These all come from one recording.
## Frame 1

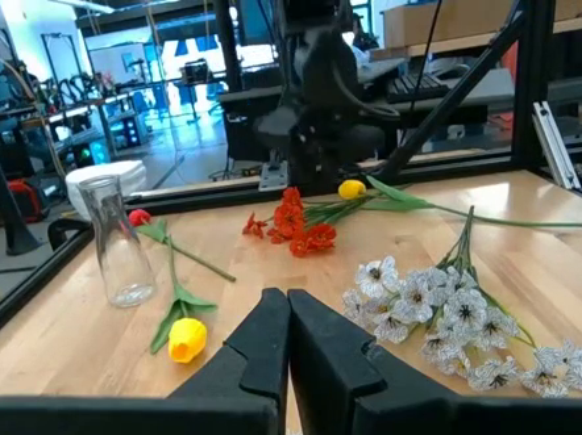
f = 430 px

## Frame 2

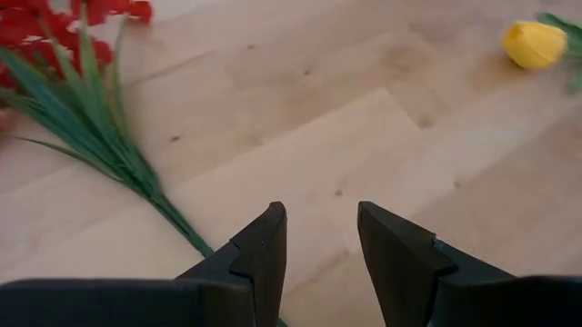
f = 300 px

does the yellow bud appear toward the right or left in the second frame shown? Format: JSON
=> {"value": "right"}
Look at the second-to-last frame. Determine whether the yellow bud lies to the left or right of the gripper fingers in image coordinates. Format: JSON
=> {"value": "left"}
